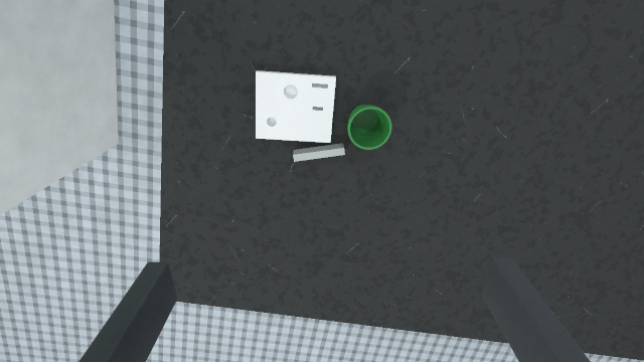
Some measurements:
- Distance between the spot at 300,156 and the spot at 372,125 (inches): 3.8
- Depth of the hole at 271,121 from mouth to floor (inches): 0.3
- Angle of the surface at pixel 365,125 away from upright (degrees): 89
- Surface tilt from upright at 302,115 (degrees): 90
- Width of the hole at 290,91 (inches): 0.6
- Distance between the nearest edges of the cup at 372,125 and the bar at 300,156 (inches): 0.7
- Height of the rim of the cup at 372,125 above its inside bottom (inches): 1.7
